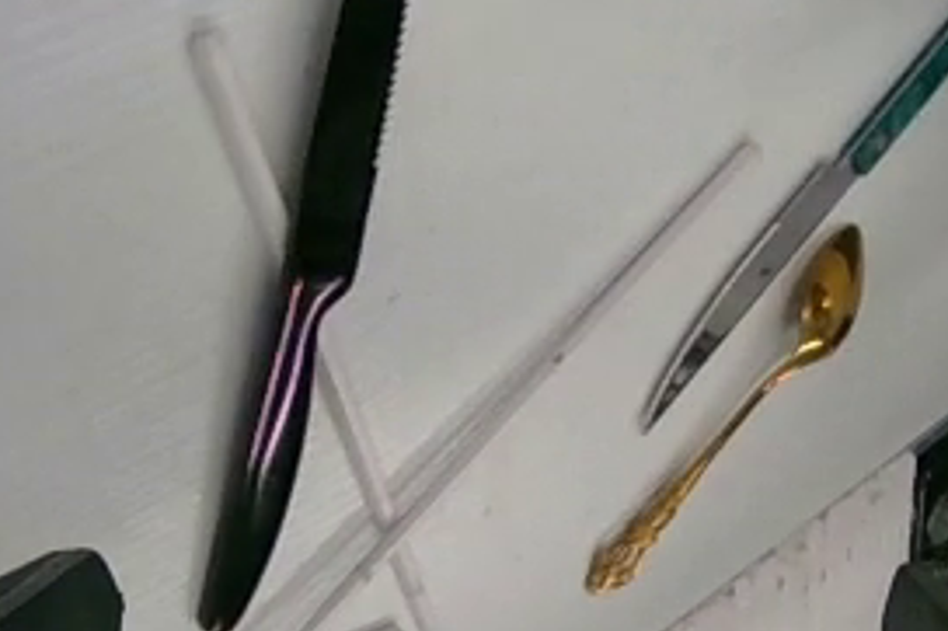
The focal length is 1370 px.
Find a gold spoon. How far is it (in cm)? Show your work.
Position in the image: (834, 270)
Edges: (617, 587), (863, 252)
Apparent size = √((863 - 617)² + (587 - 252)²) = 416 px
True size ≈ 15.0 cm
Depth = focal length · true size / apparent size = 1370 · 15.0 / 416 = 49.4 cm
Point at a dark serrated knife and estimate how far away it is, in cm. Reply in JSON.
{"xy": [364, 61], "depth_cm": 30.9}
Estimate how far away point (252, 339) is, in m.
0.337
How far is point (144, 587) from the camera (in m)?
0.346
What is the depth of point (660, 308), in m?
0.439
